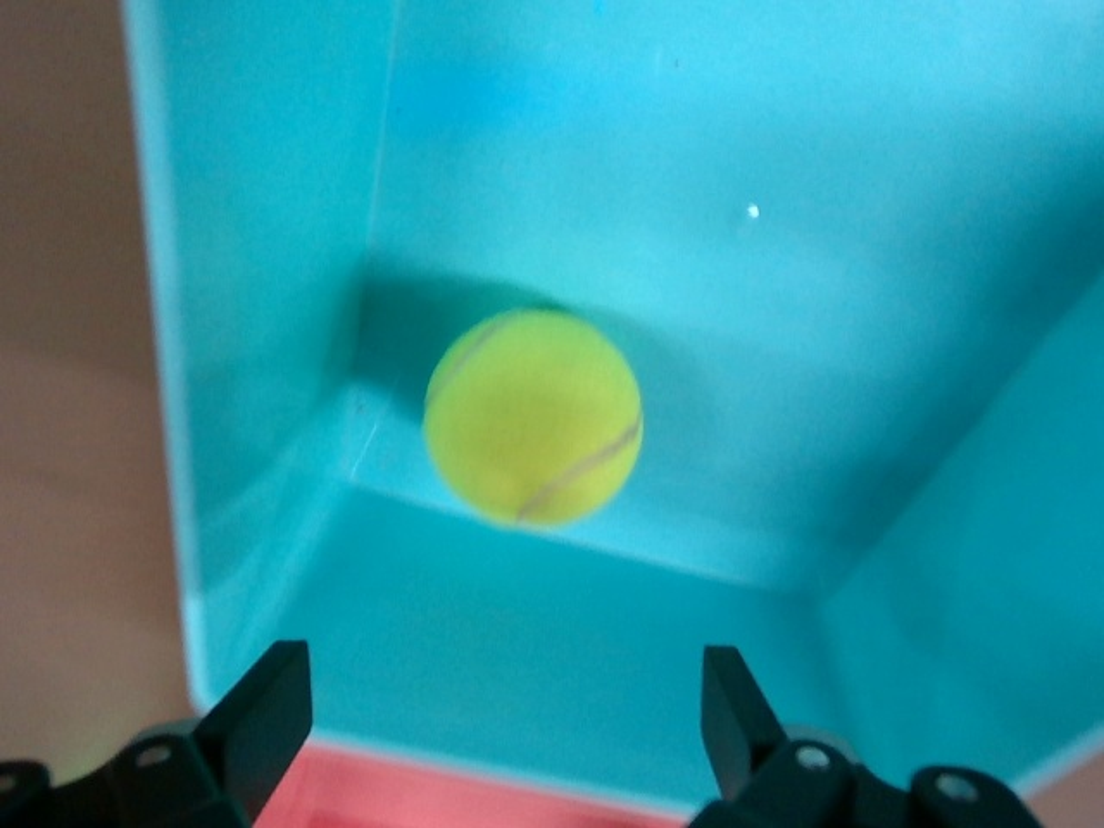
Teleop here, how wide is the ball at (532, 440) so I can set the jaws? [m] 0.065 m
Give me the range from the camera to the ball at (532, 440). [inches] 7.5 in
